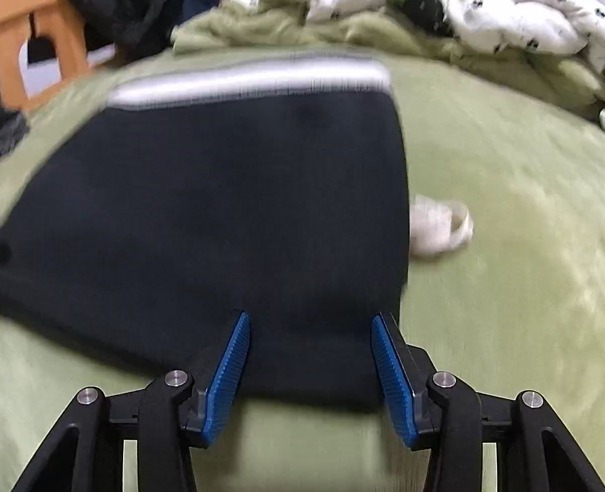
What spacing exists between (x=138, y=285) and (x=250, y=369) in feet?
0.199

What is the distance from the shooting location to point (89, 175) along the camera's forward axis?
6.60 inches

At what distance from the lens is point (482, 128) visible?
0.970ft

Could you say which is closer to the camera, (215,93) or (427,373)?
(427,373)

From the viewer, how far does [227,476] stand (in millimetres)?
87

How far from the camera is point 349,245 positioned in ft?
0.419

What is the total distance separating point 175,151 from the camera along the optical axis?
17.4 centimetres

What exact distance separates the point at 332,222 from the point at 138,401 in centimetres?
10.1

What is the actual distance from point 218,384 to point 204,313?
0.047 metres

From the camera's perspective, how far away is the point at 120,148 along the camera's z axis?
18.4 centimetres

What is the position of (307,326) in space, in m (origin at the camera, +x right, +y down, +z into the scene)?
(0.002, 0.031, 0.117)

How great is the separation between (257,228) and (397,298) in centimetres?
6.8

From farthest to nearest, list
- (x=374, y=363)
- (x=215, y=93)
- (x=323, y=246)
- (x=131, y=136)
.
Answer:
(x=215, y=93) > (x=131, y=136) > (x=323, y=246) > (x=374, y=363)

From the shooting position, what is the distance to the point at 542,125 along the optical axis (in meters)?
0.329

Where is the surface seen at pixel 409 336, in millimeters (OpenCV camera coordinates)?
(47, 40, 128)

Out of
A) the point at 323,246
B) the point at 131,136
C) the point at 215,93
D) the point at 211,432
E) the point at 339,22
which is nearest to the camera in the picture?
the point at 211,432

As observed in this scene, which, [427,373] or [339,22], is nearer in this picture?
[427,373]

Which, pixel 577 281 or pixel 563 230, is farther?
pixel 563 230

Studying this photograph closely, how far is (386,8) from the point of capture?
21.75 inches

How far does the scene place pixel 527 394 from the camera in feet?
0.198

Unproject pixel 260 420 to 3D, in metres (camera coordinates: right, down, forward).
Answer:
(-0.016, 0.066, 0.104)

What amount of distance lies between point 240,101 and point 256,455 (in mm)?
208

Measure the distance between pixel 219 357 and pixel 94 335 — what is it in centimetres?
6.9
